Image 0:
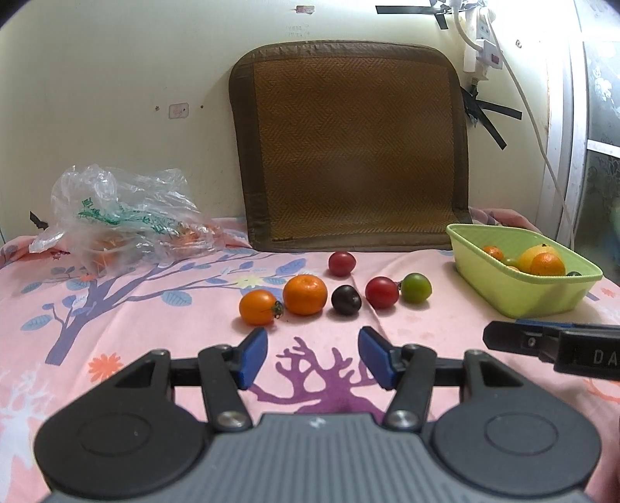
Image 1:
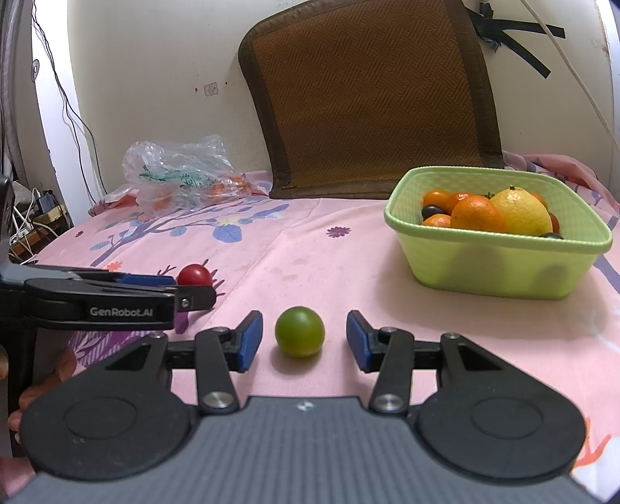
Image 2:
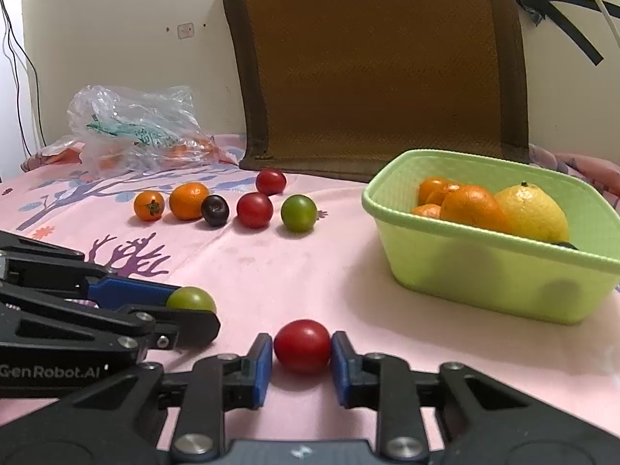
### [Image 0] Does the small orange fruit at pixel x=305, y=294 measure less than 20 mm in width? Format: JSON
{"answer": false}

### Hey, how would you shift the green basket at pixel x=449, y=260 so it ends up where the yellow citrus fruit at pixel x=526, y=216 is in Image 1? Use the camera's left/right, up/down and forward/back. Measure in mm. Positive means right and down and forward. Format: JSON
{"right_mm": 62, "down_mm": -29, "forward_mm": -11}

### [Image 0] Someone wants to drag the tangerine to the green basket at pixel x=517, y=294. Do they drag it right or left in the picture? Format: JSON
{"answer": "right"}

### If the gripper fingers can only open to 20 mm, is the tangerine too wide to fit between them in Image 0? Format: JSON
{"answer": true}

